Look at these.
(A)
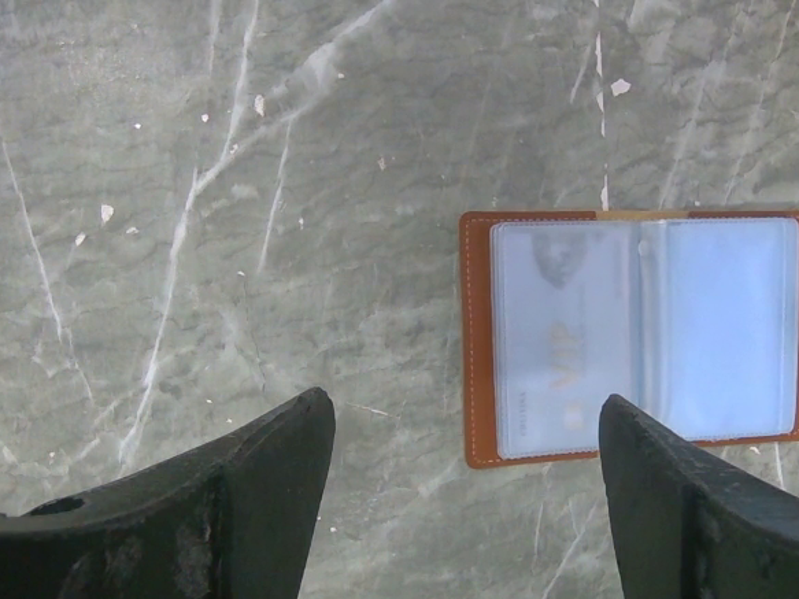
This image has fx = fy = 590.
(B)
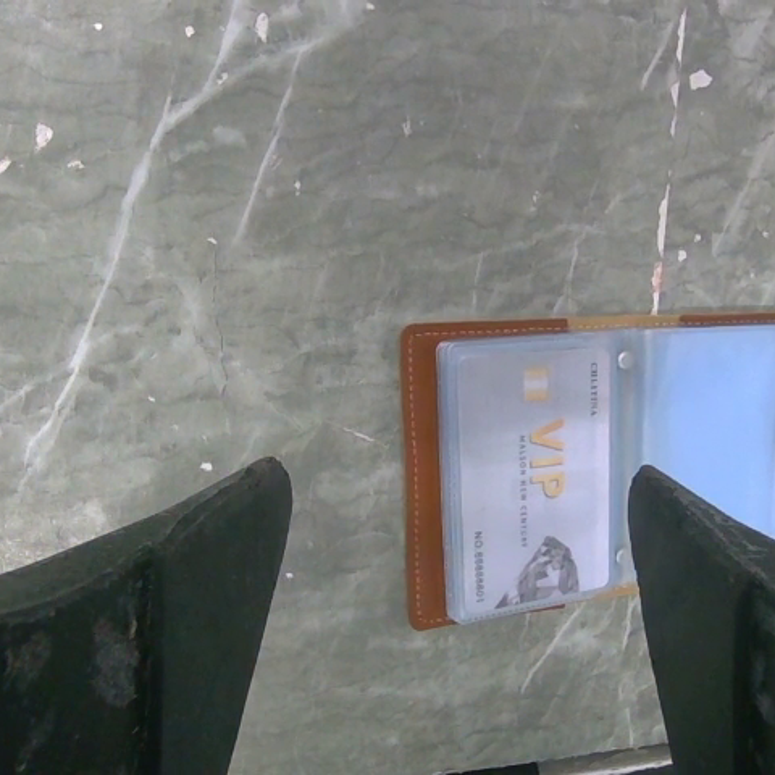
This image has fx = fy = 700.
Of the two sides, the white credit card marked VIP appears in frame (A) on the right.
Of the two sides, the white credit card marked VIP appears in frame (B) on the right.
